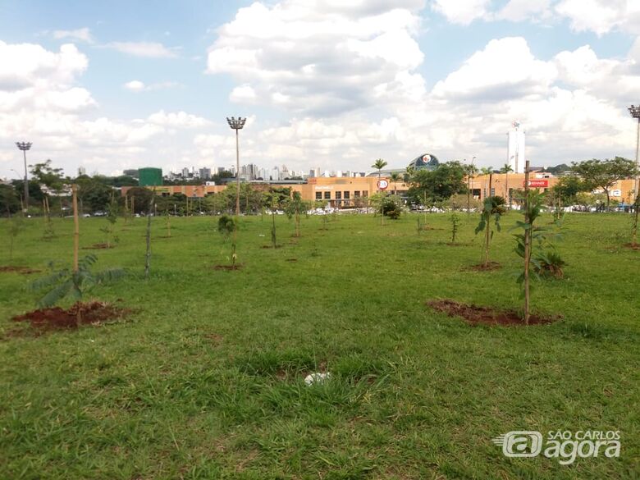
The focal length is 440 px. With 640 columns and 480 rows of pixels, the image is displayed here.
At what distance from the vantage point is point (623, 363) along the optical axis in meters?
4.47

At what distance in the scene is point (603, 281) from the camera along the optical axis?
8469 millimetres

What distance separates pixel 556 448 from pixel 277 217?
3691 centimetres

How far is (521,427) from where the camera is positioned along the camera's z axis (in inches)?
132

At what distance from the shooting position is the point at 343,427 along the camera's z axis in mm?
3416

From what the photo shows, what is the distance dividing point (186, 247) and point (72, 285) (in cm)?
1060

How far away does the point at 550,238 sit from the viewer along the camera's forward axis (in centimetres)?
1376

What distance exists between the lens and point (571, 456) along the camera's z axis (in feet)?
9.89

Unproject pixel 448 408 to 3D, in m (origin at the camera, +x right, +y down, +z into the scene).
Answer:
(1.07, 1.40, 3.65)

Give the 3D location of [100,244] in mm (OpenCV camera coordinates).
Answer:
(-8725, 196, 17453)

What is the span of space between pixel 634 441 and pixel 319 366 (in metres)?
2.68

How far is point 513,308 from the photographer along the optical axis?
6793 millimetres

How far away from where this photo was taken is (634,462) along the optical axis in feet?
9.58

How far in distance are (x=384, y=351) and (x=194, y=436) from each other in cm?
232

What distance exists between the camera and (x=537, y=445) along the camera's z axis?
10.3ft

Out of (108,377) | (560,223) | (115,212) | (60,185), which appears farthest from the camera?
(60,185)

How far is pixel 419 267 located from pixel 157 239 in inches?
526

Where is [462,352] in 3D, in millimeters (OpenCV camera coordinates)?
(1578, 1246, 4867)

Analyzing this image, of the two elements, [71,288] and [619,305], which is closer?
[71,288]

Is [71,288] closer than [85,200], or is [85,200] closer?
[71,288]

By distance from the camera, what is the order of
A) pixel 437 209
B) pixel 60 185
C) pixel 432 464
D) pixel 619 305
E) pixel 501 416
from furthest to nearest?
pixel 437 209 → pixel 60 185 → pixel 619 305 → pixel 501 416 → pixel 432 464

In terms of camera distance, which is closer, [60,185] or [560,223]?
[560,223]

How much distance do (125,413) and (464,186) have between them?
186 feet
